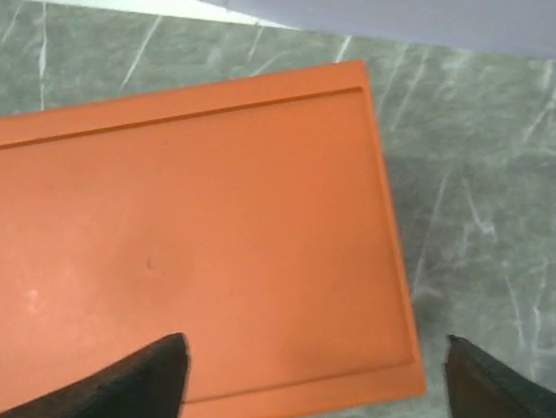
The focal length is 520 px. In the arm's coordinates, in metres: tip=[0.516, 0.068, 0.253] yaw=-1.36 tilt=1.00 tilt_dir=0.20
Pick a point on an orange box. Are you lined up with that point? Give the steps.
Orange box: pixel (220, 214)
Spot straight below the gripper: (320, 347)
Offset right in the image ~ -0.047 m
Offset up in the image ~ 0.062 m
Image right, in the arm's axes = (cos(yaw), sin(yaw)) = (cos(-1.36), sin(-1.36)) = (0.209, -0.978)
Image up, in the arm's axes = (-sin(yaw), cos(yaw)) = (0.978, 0.209)
Move = offset right * image right + offset up * image up = -0.047 * (0.209, -0.978) + 0.062 * (0.978, 0.209) = (0.051, 0.059) m
Target = tip + move = (0.516, 0.068) + (0.051, 0.059) = (0.567, 0.127) m
Length of the move = sqrt(0.051**2 + 0.059**2) = 0.078 m
Lined up (within 0.02 m)? 0.078 >= 0.02, so no
